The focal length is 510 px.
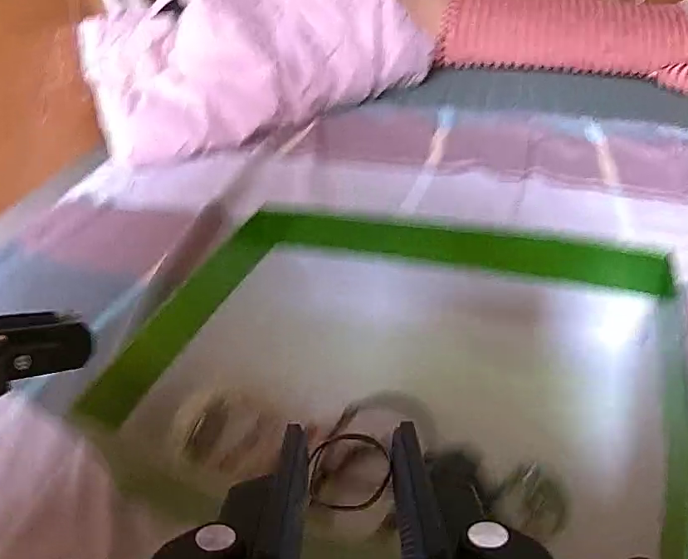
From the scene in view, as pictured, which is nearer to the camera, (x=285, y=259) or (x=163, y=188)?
(x=285, y=259)

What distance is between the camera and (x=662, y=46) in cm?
73.7

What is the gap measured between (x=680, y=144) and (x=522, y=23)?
45.0 cm

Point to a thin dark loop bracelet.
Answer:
[353,486]

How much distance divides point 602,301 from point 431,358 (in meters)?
0.113

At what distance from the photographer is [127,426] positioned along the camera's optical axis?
10.19 inches

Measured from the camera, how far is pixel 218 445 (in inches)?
10.45

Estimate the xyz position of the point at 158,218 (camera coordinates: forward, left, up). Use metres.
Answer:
(0.542, 0.207, 0.070)

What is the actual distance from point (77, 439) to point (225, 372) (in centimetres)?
11.2

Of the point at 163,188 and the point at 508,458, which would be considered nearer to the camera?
the point at 508,458

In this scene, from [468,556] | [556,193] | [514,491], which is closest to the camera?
[468,556]

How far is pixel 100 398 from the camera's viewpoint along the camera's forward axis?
240mm

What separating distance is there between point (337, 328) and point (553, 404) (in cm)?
15.2

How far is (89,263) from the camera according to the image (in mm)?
485

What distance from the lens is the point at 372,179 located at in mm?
538

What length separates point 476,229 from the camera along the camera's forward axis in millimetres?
298

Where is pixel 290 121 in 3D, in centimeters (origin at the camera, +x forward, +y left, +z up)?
(70.6, 7.7, 22.6)

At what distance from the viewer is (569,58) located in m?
0.830
